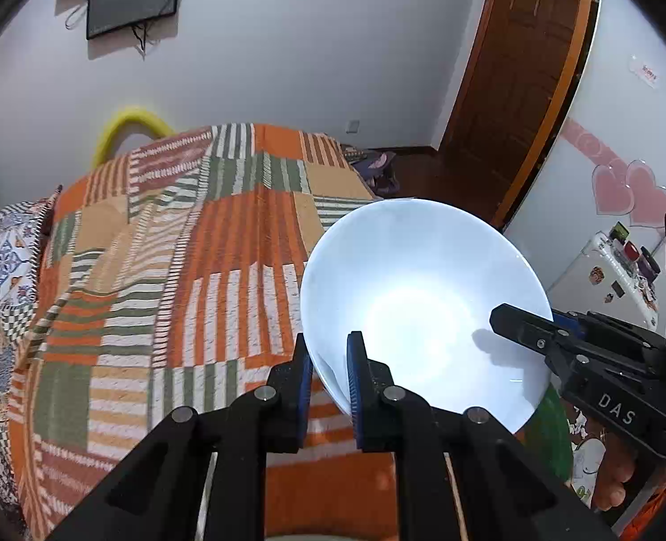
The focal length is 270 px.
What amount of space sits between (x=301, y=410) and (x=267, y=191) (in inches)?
15.45

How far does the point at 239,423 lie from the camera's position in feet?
0.205

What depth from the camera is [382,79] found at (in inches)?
53.69

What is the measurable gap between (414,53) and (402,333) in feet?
6.127

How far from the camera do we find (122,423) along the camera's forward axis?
0.565 ft

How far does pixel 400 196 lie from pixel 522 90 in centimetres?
115.1

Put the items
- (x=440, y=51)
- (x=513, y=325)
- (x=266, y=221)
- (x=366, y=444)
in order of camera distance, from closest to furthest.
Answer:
(x=366, y=444)
(x=513, y=325)
(x=266, y=221)
(x=440, y=51)

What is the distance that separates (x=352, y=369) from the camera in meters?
0.091

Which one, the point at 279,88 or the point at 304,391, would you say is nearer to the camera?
the point at 304,391

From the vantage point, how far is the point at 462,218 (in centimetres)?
15.9

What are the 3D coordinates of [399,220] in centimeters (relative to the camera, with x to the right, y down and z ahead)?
(4.0, -3.0, 15.9)

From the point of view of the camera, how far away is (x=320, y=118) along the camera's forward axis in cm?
140.1

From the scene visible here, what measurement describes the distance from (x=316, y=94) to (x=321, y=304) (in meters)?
1.497

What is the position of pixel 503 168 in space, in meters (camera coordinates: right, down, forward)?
(1.168, -0.700, 1.519)

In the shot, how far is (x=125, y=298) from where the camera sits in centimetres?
26.2

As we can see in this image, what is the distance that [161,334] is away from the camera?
0.239m

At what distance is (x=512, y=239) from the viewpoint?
1.122 m

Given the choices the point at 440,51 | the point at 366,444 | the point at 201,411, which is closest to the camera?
the point at 366,444

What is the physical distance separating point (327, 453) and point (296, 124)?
4.978 ft

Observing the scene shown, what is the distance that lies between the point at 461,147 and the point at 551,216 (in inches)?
44.29

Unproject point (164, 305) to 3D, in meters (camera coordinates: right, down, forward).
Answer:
(-0.188, 0.039, 0.263)

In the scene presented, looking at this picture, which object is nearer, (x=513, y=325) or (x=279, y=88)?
(x=513, y=325)

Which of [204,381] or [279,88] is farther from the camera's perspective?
[279,88]
